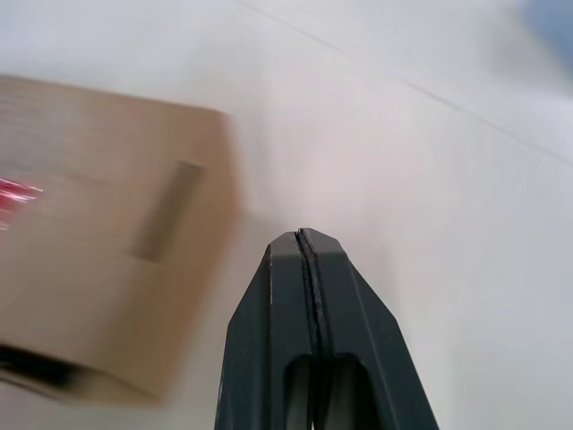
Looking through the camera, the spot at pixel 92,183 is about 0.11 m away.
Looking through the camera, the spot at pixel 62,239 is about 0.10 m away.
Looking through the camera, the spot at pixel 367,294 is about 0.07 m away.
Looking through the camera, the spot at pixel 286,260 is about 0.07 m away.
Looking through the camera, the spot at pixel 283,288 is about 0.07 m away.
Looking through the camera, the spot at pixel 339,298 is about 0.06 m away.
